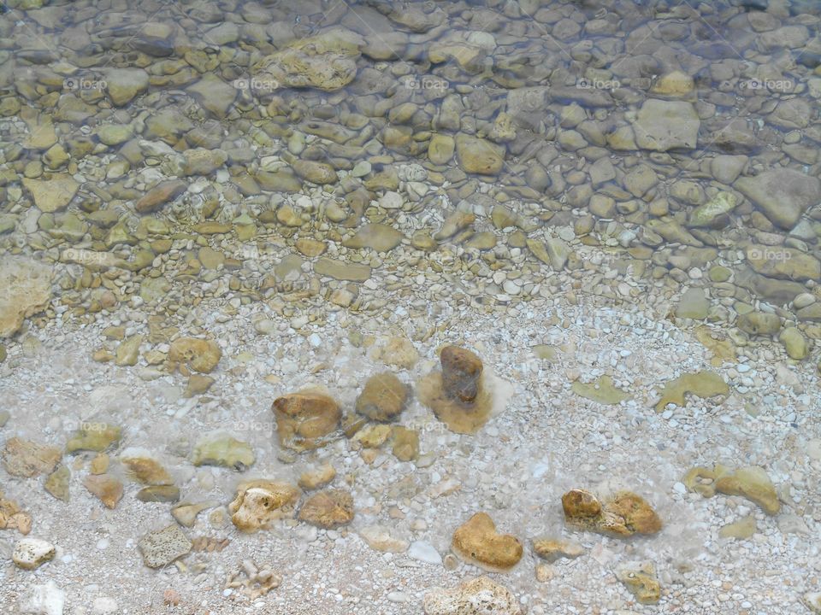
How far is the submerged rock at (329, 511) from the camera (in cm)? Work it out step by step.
Edge pixels: (298, 511), (354, 511)
Physical span ≈ 29.8 cm
Span in the image = 354 - 298 = 56 px
Focal length ≈ 780 px
Depth = focal length · physical span / span in the image = 780 · 29.8 / 56 = 415.1 cm
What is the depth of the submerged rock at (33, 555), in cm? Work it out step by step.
Edge pixels: (11, 553), (55, 553)
Physical span ≈ 22.3 cm
Span in the image = 55 - 11 = 44 px
Depth = focal length · physical span / span in the image = 780 · 22.3 / 44 = 395.3 cm
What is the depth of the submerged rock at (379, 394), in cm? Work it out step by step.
Edge pixels: (396, 375), (370, 420)
Physical span ≈ 30.6 cm
Span in the image = √((396 - 370)² + (420 - 375)²) = 52 px
Depth = focal length · physical span / span in the image = 780 · 30.6 / 52 = 459.0 cm
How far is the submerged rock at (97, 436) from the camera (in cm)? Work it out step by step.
Edge pixels: (67, 440), (121, 437)
Physical span ≈ 31.1 cm
Span in the image = √((121 - 67)² + (440 - 437)²) = 54 px
Depth = focal length · physical span / span in the image = 780 · 31.1 / 54 = 449.2 cm
